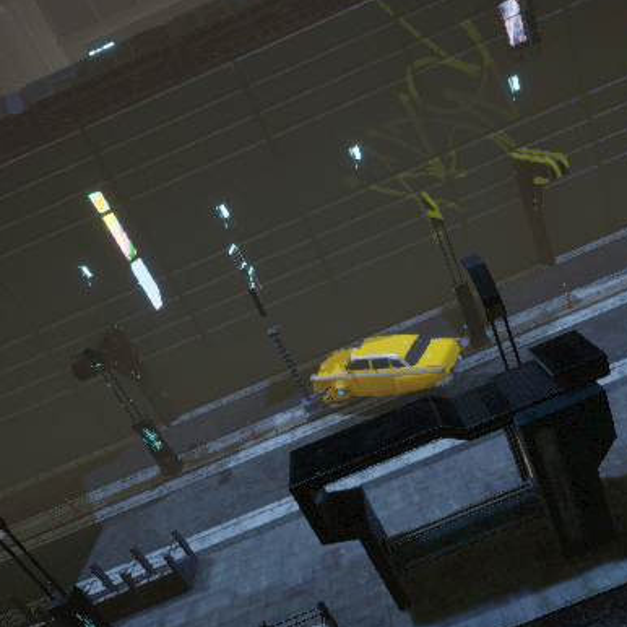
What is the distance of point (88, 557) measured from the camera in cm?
1711

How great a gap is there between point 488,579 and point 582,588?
70.1 inches

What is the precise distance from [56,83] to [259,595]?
18670 millimetres

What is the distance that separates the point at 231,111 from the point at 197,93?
4.26ft

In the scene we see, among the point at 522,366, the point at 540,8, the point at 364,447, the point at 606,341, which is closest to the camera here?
the point at 364,447

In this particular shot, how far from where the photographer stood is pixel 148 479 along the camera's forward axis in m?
19.9

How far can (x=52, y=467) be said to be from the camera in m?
25.1

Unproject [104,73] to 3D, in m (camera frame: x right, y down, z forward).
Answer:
(-7.37, -8.60, 19.65)

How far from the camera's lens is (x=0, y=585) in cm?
1796

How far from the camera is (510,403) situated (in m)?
8.94

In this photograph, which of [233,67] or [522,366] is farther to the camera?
[233,67]

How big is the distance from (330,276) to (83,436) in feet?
43.6

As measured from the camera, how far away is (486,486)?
479 inches

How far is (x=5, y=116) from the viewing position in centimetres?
2022

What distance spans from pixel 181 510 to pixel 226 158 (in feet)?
41.5

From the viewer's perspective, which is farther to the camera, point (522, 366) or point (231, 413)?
point (231, 413)

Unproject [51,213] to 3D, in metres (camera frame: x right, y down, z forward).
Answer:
(-9.78, -3.77, 20.83)

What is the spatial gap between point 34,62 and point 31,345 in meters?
32.7

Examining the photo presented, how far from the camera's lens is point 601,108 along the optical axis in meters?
19.6

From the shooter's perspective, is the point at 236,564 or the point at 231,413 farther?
the point at 231,413

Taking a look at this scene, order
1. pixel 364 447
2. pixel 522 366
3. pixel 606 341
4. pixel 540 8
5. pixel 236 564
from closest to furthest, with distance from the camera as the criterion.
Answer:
pixel 364 447 < pixel 522 366 < pixel 236 564 < pixel 606 341 < pixel 540 8

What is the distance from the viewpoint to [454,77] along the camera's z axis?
19.2m

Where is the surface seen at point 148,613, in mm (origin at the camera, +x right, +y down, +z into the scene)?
(-4134, 7659, 13641)
